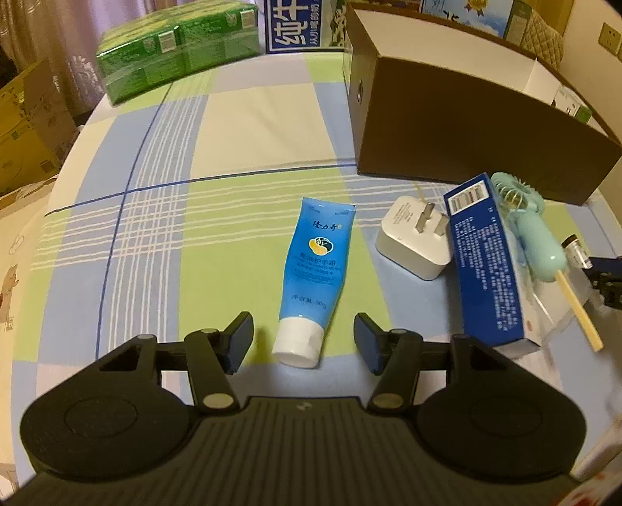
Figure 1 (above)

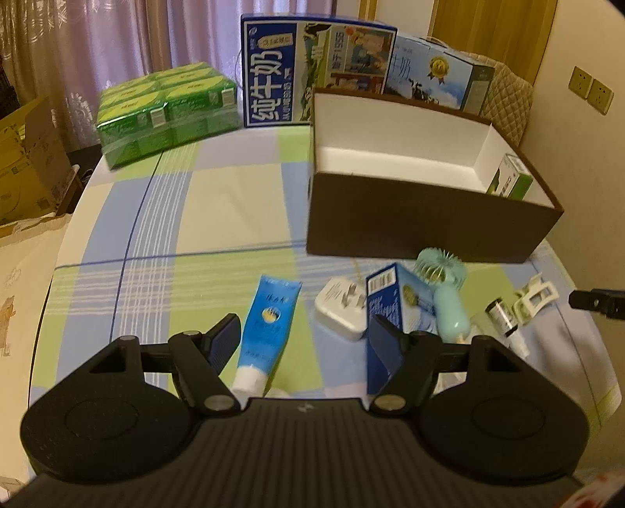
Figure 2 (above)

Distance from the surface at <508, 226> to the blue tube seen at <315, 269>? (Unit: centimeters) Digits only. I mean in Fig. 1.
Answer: 13.9
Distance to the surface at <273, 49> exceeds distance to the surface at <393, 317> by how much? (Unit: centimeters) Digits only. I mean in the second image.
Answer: 18.3
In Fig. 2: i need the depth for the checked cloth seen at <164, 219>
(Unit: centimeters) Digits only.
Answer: 37.0
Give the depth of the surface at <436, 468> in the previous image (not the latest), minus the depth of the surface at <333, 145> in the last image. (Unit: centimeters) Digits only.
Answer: -45.7
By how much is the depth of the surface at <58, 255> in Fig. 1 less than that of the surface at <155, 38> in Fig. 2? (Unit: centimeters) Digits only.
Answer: 71.7
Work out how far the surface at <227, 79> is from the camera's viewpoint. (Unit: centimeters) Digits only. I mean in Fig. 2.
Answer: 47.4
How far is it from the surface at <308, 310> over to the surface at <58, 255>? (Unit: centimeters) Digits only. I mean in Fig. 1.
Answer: 25.3
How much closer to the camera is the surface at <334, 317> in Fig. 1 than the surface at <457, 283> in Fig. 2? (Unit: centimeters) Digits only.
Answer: 8.9
